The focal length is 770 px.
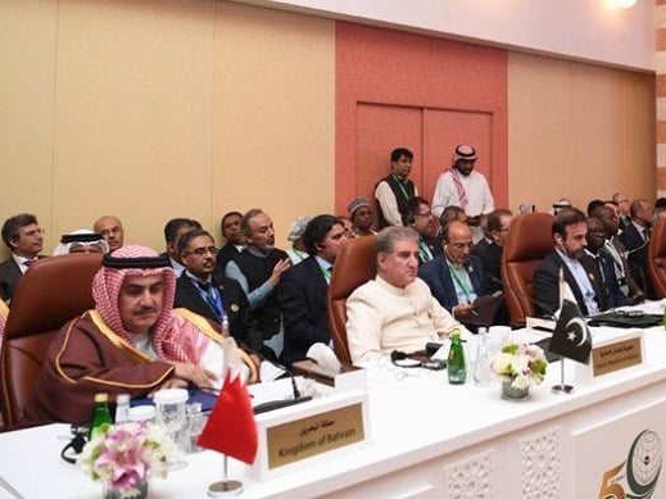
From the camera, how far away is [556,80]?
8815mm

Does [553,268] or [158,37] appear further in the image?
[158,37]

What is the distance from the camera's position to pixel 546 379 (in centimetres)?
241

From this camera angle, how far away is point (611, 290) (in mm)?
4891

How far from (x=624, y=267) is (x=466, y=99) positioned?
9.94 ft

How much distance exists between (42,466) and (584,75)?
28.3 ft

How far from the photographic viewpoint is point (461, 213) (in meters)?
6.15

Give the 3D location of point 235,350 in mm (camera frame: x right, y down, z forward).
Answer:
(-204, 212, 1616)

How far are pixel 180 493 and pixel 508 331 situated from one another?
136 cm

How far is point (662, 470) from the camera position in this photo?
249cm

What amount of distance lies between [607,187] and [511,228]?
563 cm

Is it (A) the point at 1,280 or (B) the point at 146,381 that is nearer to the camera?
(B) the point at 146,381

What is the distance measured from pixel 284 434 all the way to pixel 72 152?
428cm

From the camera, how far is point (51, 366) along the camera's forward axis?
2.31 metres

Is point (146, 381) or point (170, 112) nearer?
point (146, 381)

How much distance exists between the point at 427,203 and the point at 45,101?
3.22 m

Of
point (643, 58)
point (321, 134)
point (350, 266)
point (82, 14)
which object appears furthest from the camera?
point (643, 58)

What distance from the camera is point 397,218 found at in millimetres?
6863

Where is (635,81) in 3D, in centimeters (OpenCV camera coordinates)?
(392, -218, 983)

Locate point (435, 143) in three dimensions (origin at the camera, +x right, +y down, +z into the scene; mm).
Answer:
(1023, -1061, 7633)

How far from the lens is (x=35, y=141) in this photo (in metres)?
5.28

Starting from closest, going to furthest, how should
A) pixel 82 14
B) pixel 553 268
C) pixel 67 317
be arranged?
pixel 67 317, pixel 553 268, pixel 82 14

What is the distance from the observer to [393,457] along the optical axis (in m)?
1.74
